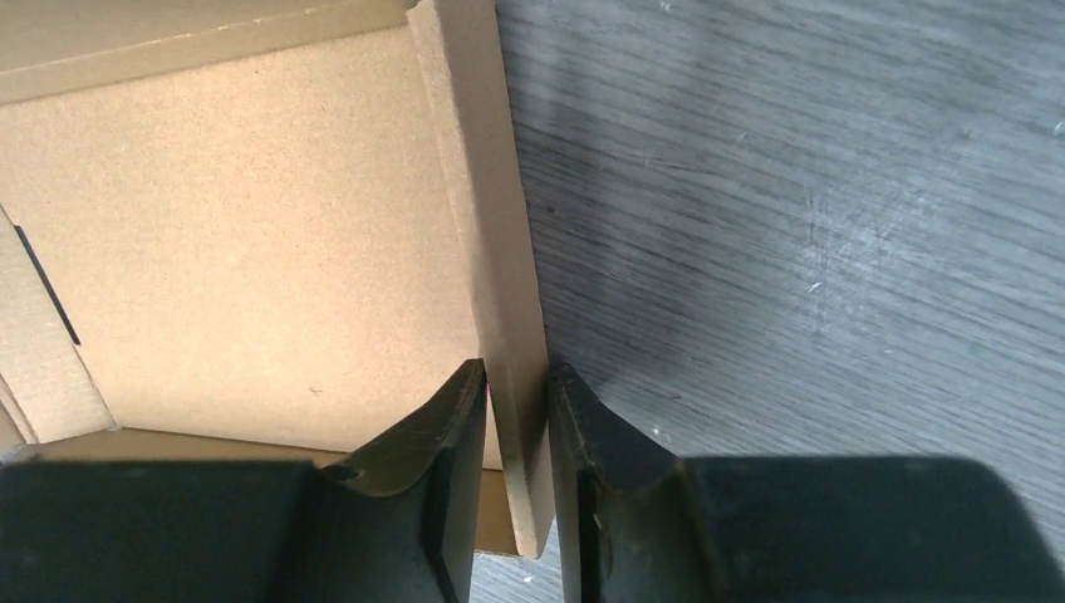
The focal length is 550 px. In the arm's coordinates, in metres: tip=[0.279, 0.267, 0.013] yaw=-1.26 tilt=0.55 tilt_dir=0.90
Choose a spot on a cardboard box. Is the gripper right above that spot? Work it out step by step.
Cardboard box: pixel (264, 204)
Where the gripper would land: (514, 374)
Offset right in the picture ≈ -0.072 m
Offset up in the picture ≈ 0.043 m
Picture right, in the arm's axes = (cos(yaw), sin(yaw)) = (cos(-1.26), sin(-1.26)) = (0.306, -0.952)
Picture up, in the arm's axes = (-sin(yaw), cos(yaw)) = (0.952, 0.306)
Move = offset right × picture right + offset up × picture up = -0.072 × (0.306, -0.952) + 0.043 × (0.952, 0.306) = (0.019, 0.082) m
New position = tip + move = (0.279, 0.267) + (0.019, 0.082) = (0.298, 0.349) m
Length of the move = √(0.019² + 0.082²) = 0.084 m
Lined up (within 0.02 m)? 0.084 ≥ 0.02, so no
